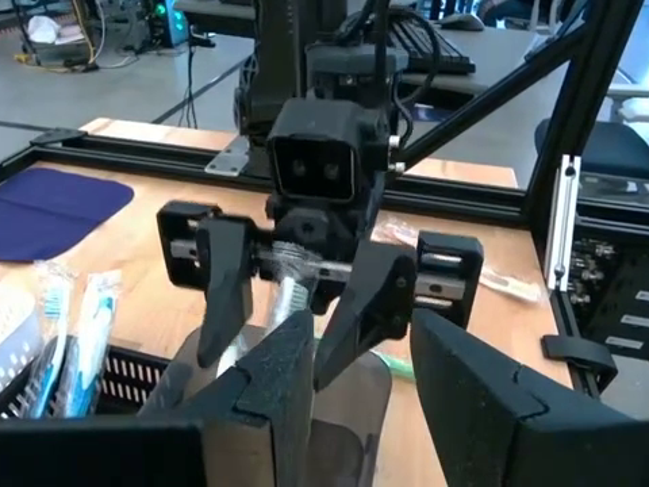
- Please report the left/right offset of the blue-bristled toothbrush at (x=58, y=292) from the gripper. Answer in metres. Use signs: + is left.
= 0.206
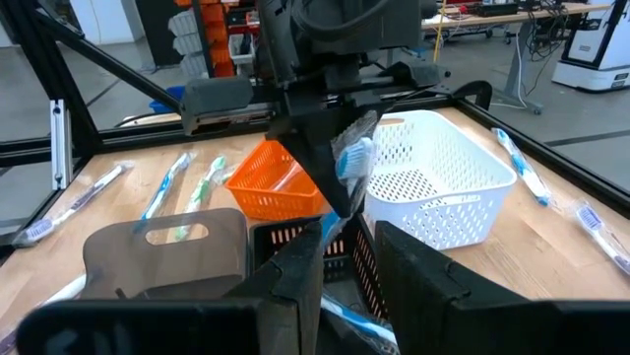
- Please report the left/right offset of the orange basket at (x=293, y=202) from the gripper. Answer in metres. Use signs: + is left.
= 0.037
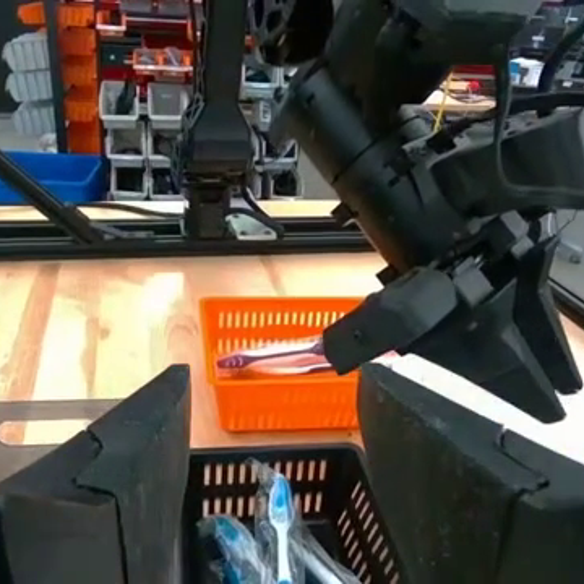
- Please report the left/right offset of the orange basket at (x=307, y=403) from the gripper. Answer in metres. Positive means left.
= -0.049
